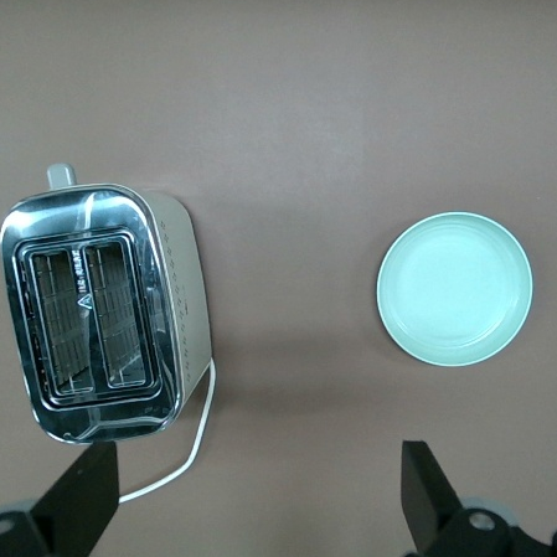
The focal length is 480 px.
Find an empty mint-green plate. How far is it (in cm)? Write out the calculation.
Location: (455, 289)
Edge pixels: (376, 289), (532, 289)
Span in the image = 532 − 376 = 156 px
True span ≈ 20.0 cm
Distance = focal length × true span / span in the image = 480 × 20.0 / 156 = 61.5 cm
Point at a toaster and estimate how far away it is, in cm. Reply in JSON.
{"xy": [102, 314], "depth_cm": 46.7}
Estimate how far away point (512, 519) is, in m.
0.67
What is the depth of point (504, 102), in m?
0.61
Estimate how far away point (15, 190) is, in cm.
62.7
